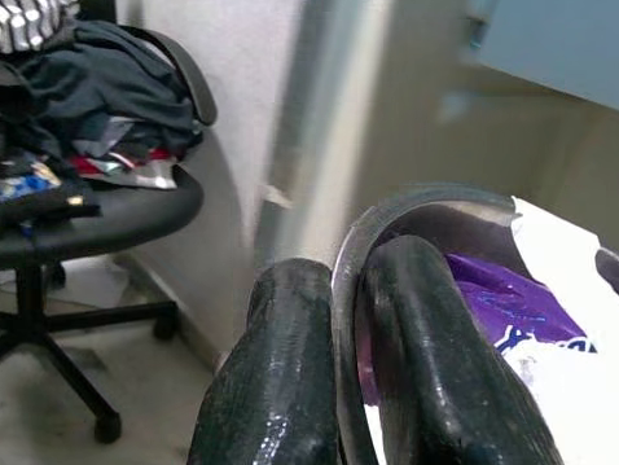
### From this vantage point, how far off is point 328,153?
I'd say 0.241 metres.

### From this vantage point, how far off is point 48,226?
I'd say 0.753 metres.

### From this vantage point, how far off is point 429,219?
I'd say 0.143 metres.

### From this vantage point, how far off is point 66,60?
I'd say 0.831 metres.

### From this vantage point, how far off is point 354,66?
I'd say 0.222 metres.

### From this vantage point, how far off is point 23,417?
I'd say 0.982 metres.

